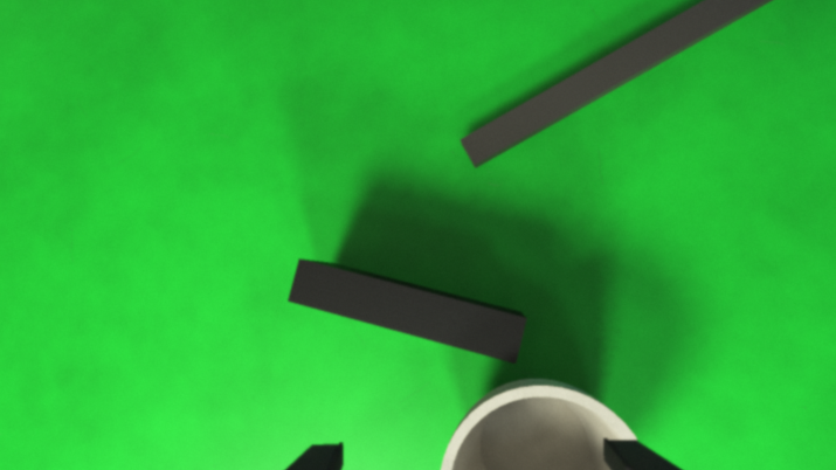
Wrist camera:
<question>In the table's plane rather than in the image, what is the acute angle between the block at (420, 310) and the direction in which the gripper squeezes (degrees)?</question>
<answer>15°</answer>
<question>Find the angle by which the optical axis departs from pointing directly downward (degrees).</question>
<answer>9°</answer>
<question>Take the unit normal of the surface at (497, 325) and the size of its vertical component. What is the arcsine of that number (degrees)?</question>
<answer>90°</answer>
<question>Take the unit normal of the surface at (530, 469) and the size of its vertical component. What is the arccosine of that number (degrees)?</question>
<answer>0°</answer>
